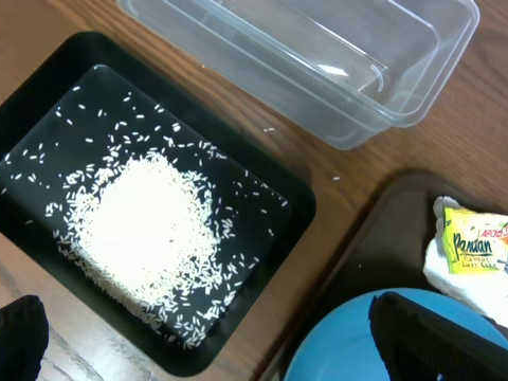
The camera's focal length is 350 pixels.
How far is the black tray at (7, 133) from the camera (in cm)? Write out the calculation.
Actual span ≈ 28.0 cm
Edges: (13, 94), (257, 295)
Span in the image = sqrt((257 - 13)^2 + (295 - 94)^2) = 316 px
Depth = focal length * actual span / span in the image = 350 * 28.0 / 316 = 31.0 cm
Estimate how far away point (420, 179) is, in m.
0.335
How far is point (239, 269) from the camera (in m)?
0.311
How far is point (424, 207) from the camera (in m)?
0.330
